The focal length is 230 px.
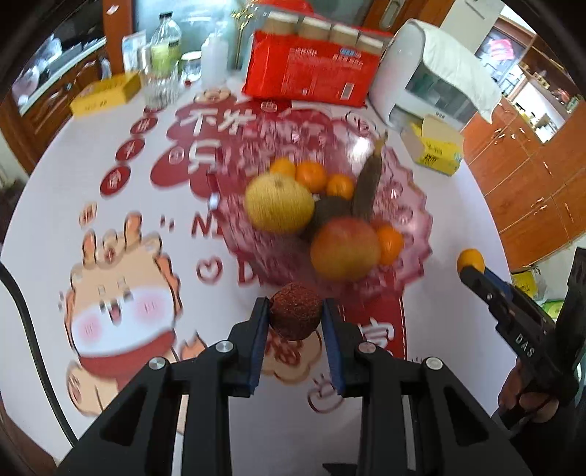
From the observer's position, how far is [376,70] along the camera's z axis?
0.37 m

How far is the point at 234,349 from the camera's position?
72 millimetres

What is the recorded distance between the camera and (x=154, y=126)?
312 mm

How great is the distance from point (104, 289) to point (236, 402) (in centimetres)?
20.2

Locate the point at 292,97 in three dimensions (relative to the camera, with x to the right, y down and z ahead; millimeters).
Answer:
(2, -318, 397)

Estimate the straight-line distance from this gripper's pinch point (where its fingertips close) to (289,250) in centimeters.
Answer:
10.5

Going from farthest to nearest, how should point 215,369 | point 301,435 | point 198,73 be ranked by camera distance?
point 198,73
point 301,435
point 215,369

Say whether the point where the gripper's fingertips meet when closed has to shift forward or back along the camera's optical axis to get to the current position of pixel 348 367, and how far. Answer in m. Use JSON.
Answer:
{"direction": "back", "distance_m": 0.064}

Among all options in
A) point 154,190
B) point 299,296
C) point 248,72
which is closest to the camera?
point 299,296

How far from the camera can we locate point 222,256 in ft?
0.82

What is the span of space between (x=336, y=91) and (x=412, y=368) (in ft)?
1.70

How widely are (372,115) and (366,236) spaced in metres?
0.45

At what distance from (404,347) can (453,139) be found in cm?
47.4

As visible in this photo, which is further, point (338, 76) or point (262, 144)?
point (338, 76)

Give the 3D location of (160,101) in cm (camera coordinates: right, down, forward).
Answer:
(-27.1, -30.3, 33.2)

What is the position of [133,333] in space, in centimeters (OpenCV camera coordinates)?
(-17.4, 9.3, 19.0)

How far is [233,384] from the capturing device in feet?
0.20

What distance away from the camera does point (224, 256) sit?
0.25 meters

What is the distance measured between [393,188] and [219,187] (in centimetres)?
24.0

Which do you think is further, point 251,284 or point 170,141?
point 170,141

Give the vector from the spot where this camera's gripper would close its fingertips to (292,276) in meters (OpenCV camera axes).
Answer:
(0.001, -0.009, 0.082)

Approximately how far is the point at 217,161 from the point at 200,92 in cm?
31.6

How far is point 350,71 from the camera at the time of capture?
0.35 m

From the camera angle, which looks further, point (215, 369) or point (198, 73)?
point (198, 73)

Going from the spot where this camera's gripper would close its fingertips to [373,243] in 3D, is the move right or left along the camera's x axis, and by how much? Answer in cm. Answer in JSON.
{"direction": "right", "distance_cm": 7.2}

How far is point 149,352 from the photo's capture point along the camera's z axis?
0.19 metres

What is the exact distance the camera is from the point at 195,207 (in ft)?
0.88
